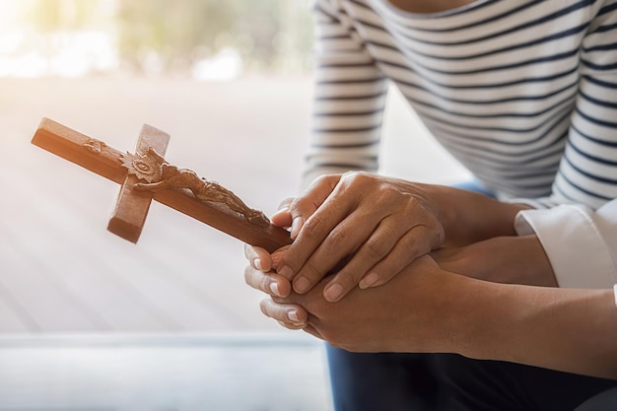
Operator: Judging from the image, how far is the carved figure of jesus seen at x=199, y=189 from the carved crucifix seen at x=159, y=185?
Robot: approx 1.3 inches
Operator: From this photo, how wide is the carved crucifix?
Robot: My estimate is 3.2 inches.
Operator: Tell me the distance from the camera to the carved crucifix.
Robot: Somewhere near 37.2 inches.
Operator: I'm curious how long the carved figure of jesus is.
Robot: Around 4.1 inches long.
